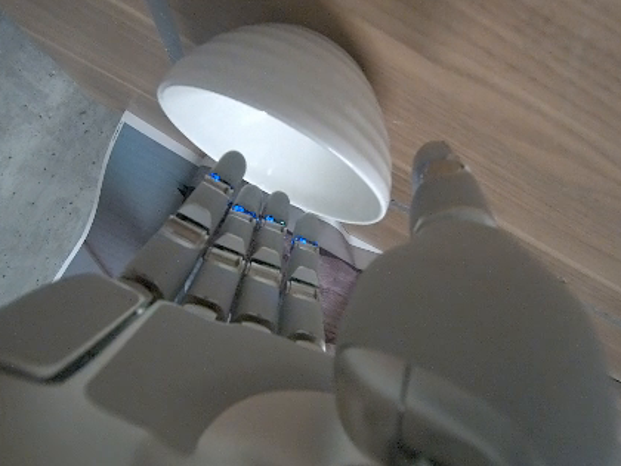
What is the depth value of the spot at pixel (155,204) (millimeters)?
522 millimeters.
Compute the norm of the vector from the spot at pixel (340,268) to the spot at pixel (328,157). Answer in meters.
0.370 meters.
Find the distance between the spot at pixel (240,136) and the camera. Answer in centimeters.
21.9 centimeters.
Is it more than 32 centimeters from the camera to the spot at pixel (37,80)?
Yes.
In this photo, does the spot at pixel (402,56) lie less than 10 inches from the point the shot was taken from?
Yes.
